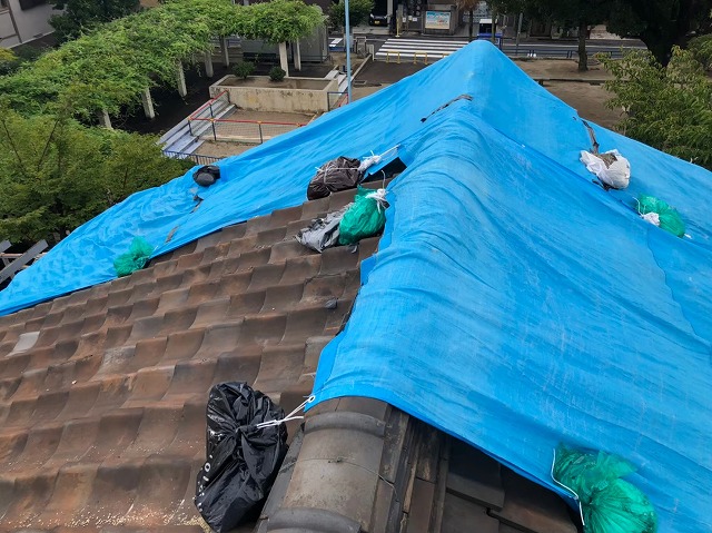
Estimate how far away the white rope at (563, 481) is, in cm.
225.4
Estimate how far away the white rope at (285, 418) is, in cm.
257.0
